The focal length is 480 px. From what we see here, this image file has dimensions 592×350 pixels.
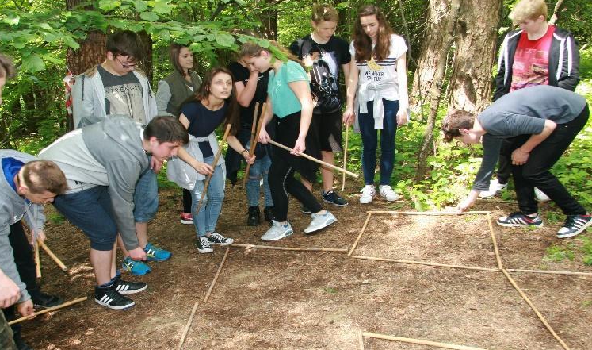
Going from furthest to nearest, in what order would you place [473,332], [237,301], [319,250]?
[319,250] → [237,301] → [473,332]

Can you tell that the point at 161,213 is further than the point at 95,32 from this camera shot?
Yes

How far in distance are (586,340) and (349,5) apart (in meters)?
6.65

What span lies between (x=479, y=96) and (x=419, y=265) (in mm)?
2561

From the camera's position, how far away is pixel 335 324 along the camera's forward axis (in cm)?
326

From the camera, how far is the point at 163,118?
124 inches

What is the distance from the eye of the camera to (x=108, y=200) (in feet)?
11.2

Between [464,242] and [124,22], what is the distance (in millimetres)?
3304

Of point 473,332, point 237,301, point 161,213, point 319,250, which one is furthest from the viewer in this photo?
point 161,213

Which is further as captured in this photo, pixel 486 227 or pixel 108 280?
pixel 486 227

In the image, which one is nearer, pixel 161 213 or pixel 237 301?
pixel 237 301

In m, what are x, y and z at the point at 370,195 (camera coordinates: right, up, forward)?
(0.81, -0.23, 5.23)

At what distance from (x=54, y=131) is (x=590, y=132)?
8.34 metres

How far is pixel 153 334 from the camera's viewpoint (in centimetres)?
327

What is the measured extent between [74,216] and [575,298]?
3.46 meters

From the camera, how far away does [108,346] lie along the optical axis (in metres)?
3.18

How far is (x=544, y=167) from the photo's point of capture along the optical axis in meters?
3.95

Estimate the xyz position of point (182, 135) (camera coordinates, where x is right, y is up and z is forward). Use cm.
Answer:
(-77, 27, 319)

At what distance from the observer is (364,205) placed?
5237 mm

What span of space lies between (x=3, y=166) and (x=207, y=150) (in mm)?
1863

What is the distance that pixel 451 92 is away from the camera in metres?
5.69

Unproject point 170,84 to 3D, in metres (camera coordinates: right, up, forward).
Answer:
(-1.21, 0.87, 4.56)

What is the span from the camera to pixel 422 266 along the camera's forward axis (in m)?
3.91
